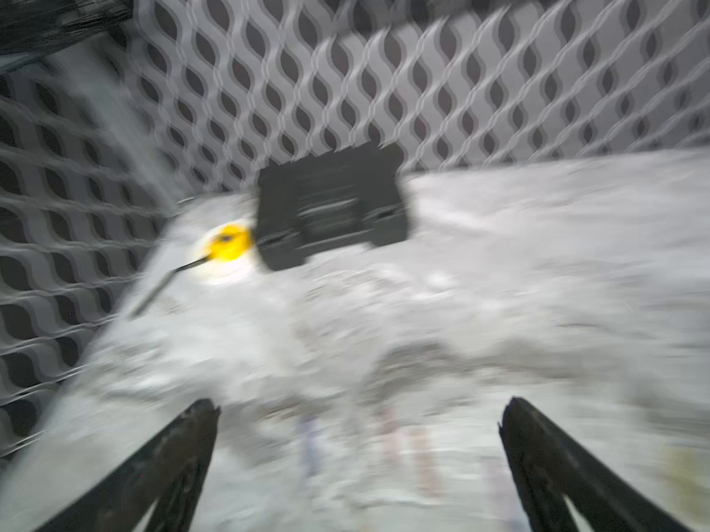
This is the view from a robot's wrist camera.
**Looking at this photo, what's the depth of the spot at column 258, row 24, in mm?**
The spot at column 258, row 24 is at a depth of 423 mm.

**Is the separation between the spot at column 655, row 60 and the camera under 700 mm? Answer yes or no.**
yes

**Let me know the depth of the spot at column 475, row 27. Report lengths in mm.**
The spot at column 475, row 27 sits 405 mm from the camera.

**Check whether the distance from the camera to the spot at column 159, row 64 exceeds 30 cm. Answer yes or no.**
yes

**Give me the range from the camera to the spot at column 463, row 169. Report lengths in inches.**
The distance from the camera to the spot at column 463, row 169 is 21.7 in.

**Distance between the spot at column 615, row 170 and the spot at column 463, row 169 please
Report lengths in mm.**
The straight-line distance between the spot at column 615, row 170 and the spot at column 463, row 169 is 239 mm.

